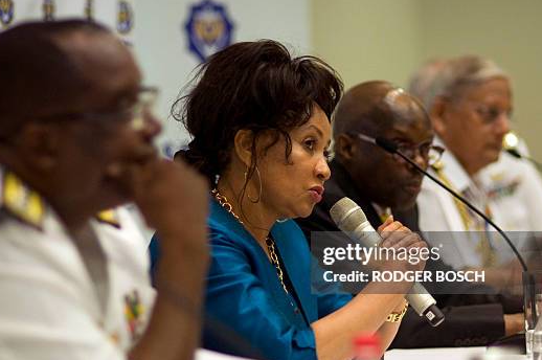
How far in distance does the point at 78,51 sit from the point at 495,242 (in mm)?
4131

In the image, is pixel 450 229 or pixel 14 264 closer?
pixel 14 264

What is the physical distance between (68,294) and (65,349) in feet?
0.30

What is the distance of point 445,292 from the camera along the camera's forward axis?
217 inches

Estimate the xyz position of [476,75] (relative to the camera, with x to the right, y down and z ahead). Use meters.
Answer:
(0.90, -0.46, 8.85)

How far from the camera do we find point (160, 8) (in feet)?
27.7

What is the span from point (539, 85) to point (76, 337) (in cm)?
975

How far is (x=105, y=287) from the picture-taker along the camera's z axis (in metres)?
2.61

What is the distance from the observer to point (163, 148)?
8.16m

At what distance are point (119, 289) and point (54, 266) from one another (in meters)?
0.33

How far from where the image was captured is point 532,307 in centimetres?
469

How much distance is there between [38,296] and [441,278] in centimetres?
317

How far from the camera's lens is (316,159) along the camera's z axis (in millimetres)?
4434

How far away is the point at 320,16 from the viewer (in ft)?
34.4

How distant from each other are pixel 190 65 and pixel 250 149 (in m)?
4.08

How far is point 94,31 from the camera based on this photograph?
8.29 feet

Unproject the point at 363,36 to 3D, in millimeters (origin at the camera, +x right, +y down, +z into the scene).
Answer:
(502, -780, 10923)

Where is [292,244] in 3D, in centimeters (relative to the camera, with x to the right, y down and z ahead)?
(5, 15, 483)

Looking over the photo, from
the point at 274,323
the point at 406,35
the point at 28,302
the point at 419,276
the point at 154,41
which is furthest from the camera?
the point at 406,35

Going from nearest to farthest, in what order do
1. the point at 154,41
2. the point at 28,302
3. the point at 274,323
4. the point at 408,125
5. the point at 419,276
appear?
1. the point at 28,302
2. the point at 274,323
3. the point at 419,276
4. the point at 408,125
5. the point at 154,41

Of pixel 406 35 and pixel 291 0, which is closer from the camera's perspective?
pixel 291 0

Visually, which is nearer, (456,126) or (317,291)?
(317,291)

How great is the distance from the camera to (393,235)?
14.8 ft
